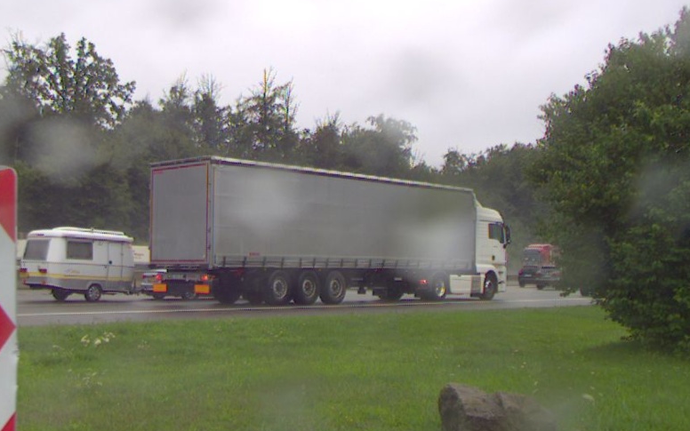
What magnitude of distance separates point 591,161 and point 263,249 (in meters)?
12.8

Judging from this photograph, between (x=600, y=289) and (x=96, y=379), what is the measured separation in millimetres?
9537

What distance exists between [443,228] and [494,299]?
21.6 ft

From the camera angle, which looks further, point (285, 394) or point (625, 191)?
point (625, 191)

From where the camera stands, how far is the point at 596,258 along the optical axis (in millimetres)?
15029

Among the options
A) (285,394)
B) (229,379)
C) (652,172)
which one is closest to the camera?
(285,394)

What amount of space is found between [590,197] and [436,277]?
18454mm

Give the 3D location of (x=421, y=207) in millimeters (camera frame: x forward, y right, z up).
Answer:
(31717, 2494, 236)

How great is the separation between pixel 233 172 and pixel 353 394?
16.9 meters

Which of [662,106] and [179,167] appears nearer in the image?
[662,106]

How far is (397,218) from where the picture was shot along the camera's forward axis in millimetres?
30788

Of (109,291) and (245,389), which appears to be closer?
(245,389)

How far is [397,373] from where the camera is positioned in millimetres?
9992

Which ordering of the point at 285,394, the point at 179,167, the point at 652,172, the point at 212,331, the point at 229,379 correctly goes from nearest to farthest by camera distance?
1. the point at 285,394
2. the point at 229,379
3. the point at 652,172
4. the point at 212,331
5. the point at 179,167

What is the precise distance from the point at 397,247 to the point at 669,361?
18777mm

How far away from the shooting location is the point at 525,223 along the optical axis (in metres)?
16.4

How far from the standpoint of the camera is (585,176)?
14.1m

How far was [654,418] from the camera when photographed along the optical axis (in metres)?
7.35

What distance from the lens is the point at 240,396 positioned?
8075 mm

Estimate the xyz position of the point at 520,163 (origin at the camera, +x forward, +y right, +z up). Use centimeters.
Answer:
(1592, 291, 85)

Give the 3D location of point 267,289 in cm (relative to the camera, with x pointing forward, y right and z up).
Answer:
(2502, -228, -202)

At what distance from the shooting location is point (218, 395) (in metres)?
8.05

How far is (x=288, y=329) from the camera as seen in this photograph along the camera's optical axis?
15827mm
